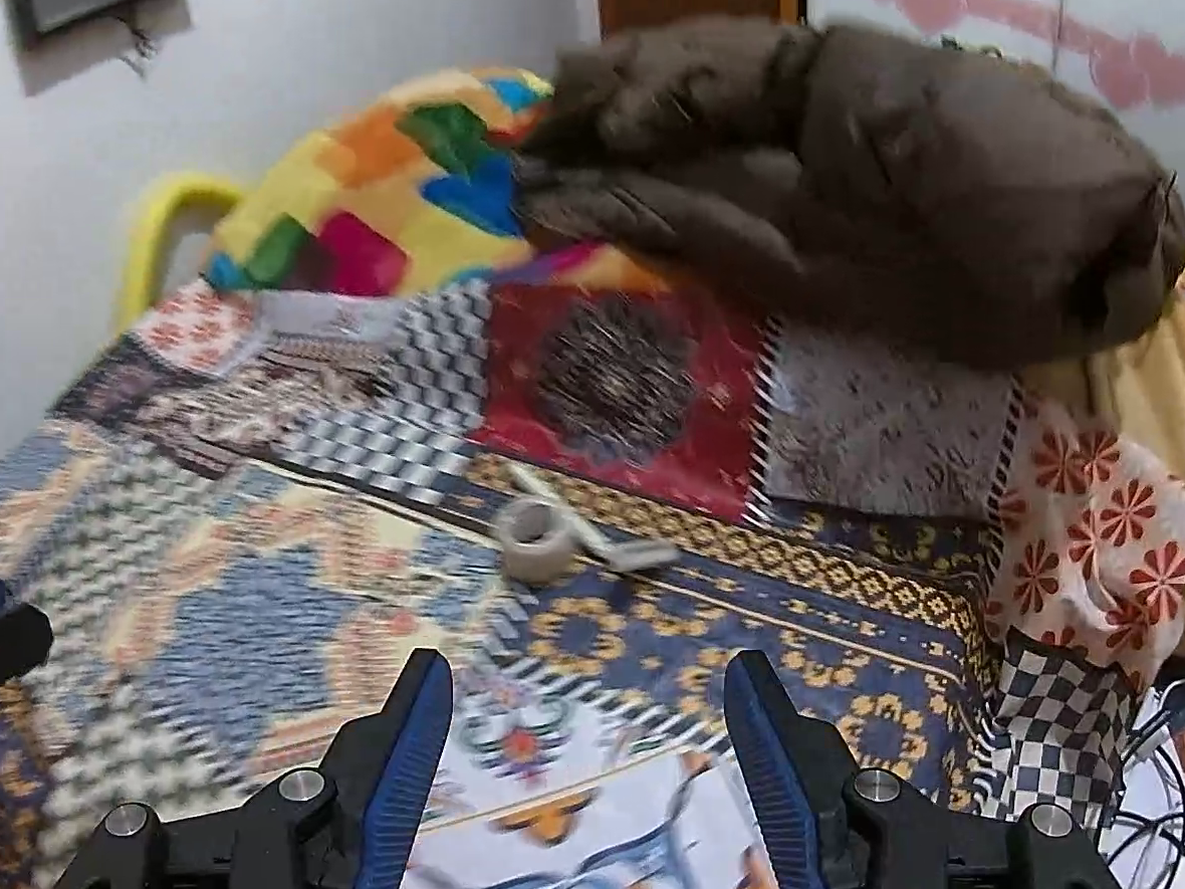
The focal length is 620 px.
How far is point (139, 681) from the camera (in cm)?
27.6
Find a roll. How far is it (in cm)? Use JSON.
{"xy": [535, 534], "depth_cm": 30.6}
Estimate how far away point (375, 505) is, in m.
0.345
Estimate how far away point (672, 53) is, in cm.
44.2
